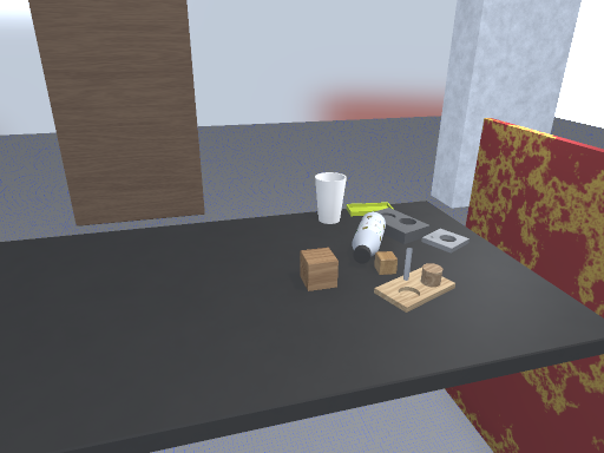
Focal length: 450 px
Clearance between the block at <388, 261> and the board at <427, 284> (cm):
2.0
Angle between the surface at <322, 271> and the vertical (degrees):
0
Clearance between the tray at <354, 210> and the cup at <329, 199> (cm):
3.0
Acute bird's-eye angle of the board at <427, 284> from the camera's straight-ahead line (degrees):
53
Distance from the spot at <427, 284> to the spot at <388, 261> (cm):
7.6
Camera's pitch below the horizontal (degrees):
24
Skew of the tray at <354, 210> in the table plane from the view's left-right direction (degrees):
8
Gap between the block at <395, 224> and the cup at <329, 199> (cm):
5.2
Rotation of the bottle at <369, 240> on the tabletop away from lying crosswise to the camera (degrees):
74
